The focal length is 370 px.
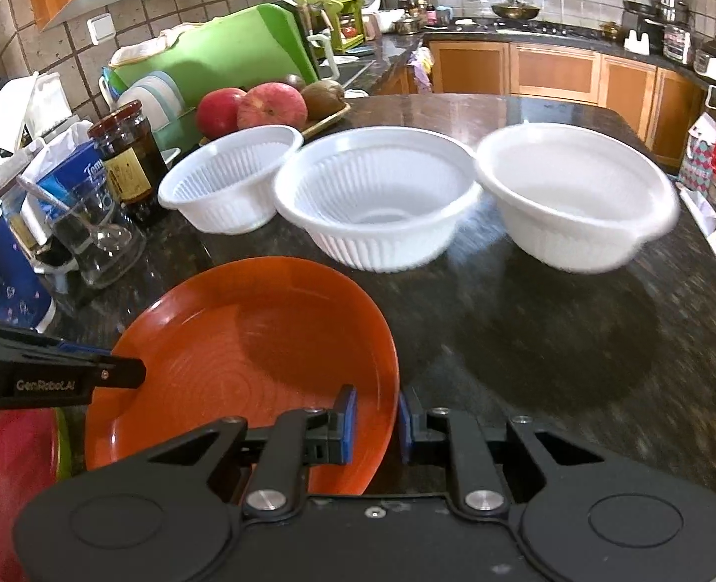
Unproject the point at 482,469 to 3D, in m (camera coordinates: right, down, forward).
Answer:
(0.024, 0.034, 0.062)

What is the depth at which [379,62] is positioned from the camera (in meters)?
1.364

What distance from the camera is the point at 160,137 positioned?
475 millimetres

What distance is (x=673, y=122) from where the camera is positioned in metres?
1.663

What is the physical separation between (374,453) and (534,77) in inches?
100.60

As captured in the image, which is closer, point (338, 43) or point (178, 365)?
point (178, 365)

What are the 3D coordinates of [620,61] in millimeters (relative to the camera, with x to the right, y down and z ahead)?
(1620, -1487, 1572)

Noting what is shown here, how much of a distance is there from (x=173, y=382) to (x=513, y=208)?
0.212 m

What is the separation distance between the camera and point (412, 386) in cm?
18.4

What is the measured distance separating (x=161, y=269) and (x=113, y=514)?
0.300 metres

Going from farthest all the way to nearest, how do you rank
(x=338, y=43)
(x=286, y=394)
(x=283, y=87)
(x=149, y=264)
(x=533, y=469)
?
(x=338, y=43) → (x=283, y=87) → (x=149, y=264) → (x=286, y=394) → (x=533, y=469)

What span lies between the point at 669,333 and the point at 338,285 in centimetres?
20.4

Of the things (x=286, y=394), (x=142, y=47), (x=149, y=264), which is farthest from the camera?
(x=142, y=47)

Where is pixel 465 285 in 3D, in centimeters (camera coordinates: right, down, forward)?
(6.7, -0.4, 22.6)

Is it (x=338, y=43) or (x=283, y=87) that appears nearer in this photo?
(x=283, y=87)

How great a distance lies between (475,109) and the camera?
0.428 meters

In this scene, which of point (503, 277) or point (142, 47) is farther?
point (142, 47)

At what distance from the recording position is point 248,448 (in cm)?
8.2

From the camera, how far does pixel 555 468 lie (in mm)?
58

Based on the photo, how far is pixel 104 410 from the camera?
170 millimetres

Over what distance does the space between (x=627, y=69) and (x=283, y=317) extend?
8.691 feet

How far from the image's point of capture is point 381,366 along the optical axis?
161mm

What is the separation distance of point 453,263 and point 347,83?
1.161m
